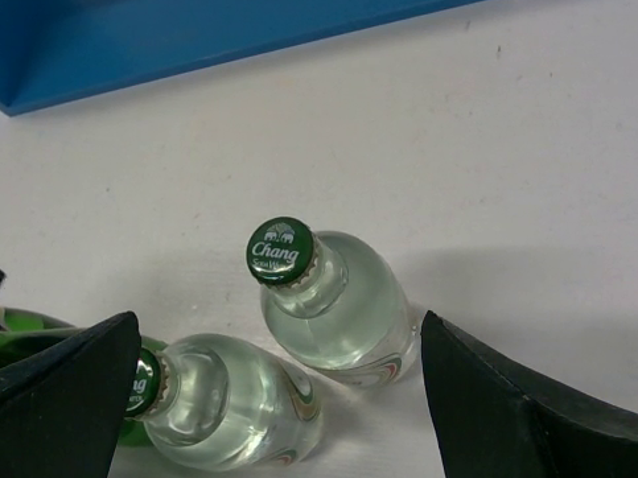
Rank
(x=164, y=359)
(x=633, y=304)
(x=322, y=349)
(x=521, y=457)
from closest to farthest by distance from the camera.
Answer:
(x=521, y=457) < (x=164, y=359) < (x=322, y=349) < (x=633, y=304)

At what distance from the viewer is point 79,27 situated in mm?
551

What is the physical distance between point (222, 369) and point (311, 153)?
228 millimetres

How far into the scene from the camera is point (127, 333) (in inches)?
5.43

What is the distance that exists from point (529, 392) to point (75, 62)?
56.6 centimetres

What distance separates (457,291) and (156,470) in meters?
0.24

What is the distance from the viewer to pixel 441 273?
34.1 cm

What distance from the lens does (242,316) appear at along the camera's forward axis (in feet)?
1.23

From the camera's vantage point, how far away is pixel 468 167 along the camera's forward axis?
36.4 centimetres

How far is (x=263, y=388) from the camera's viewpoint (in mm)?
234

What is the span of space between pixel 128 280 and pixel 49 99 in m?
0.24

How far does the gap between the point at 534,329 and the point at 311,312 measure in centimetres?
16.5

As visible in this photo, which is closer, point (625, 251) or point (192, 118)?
point (625, 251)

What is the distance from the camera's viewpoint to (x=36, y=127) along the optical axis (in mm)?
529

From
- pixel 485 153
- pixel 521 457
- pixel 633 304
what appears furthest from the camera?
pixel 485 153

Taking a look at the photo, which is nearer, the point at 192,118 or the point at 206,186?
the point at 206,186

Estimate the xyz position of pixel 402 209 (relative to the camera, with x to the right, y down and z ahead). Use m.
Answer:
(0.058, -0.020, 0.368)

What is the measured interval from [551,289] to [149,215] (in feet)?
1.02

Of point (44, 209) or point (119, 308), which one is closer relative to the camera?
point (119, 308)

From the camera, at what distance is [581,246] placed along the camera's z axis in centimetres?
32.2

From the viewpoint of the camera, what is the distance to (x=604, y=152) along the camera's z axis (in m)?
0.34

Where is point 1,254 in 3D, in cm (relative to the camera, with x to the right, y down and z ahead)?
(-30.1, 1.4, 47.6)

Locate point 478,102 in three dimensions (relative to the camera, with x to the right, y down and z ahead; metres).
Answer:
(0.114, -0.097, 0.381)
